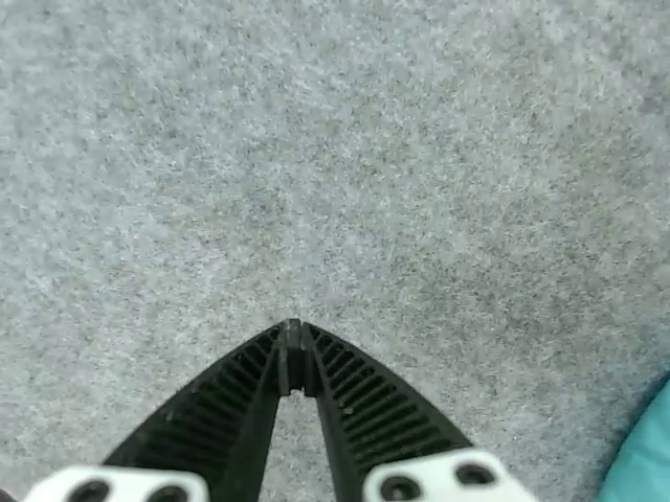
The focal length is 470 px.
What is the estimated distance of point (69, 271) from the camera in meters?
0.194

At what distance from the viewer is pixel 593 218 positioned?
0.180 meters

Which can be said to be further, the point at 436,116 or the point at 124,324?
the point at 124,324

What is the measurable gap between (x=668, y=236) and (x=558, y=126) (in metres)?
0.060

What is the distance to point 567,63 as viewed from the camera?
6.69 inches

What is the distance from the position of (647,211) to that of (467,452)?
146 millimetres

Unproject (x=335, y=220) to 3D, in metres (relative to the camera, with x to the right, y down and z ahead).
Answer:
(0.005, -0.010, 0.185)

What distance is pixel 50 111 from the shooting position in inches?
7.17

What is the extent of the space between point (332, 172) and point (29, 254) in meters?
0.126

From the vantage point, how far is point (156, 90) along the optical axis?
179mm

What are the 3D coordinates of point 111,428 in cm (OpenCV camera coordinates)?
(-9.1, 7.8, 20.5)

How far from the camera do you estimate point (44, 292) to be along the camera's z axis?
7.71 inches

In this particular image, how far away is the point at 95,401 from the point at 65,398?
0.013m

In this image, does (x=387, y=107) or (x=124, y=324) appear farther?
(x=124, y=324)

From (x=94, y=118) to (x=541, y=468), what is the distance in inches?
8.95

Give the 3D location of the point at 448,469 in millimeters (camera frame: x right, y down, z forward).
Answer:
(19, 35, 75)

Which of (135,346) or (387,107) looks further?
(135,346)

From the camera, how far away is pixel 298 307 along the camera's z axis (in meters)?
0.192

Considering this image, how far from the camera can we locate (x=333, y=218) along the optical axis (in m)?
0.184

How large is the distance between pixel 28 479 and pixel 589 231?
25.8 centimetres

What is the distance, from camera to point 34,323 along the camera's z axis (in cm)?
19.8
